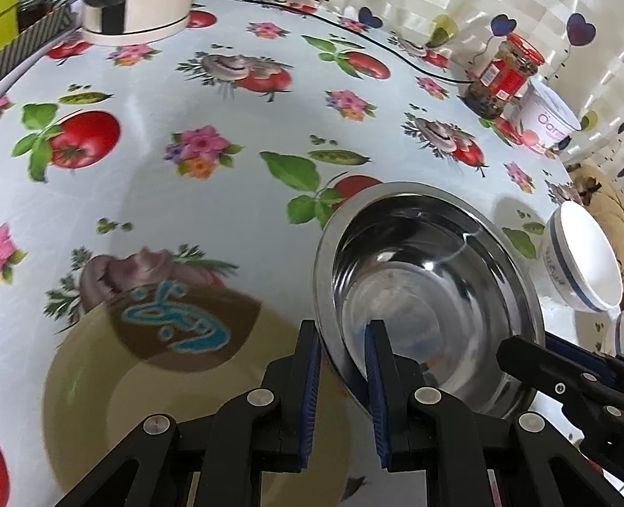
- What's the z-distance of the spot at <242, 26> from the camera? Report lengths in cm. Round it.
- 37 centimetres
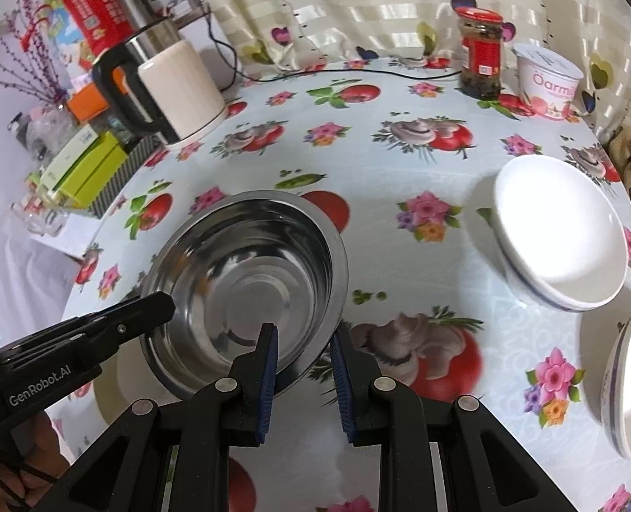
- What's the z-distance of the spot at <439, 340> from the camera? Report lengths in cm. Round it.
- 17 centimetres
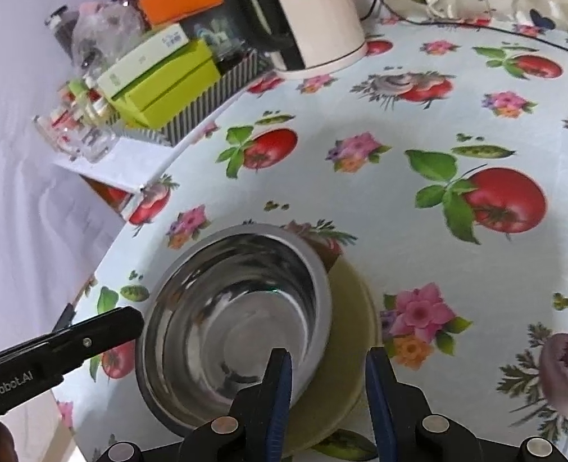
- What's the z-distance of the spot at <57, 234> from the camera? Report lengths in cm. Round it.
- 97 centimetres
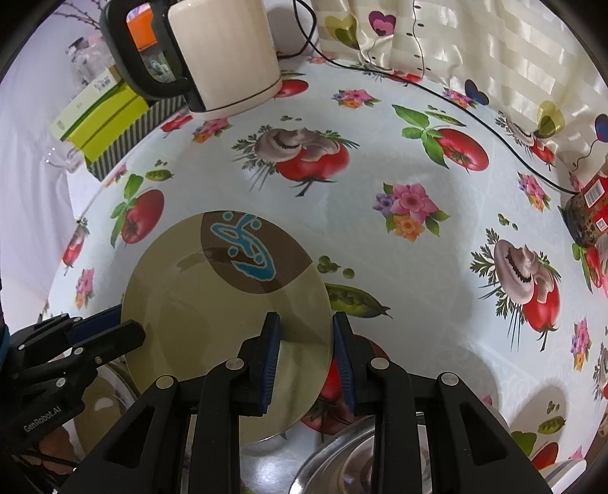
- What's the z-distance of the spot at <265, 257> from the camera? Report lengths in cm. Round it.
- 13 centimetres
